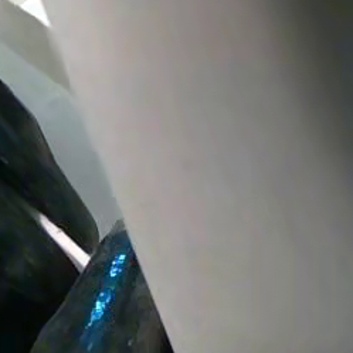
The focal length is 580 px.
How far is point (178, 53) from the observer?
0.052m

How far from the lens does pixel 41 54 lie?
242mm

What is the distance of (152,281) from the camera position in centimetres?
6.4

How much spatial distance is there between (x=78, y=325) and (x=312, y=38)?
3.8cm

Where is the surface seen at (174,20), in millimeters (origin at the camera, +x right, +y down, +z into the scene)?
(0, -14, 50)

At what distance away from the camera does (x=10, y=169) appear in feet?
0.478

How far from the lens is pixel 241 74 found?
0.052 meters

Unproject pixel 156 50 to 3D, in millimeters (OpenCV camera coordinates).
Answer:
(-2, -12, 53)

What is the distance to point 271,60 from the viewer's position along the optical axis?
0.050 metres

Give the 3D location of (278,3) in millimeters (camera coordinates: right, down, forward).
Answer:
(9, -14, 46)

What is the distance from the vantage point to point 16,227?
5.68 inches

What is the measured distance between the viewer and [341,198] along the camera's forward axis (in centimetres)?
5.9

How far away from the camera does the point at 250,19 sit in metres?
0.048
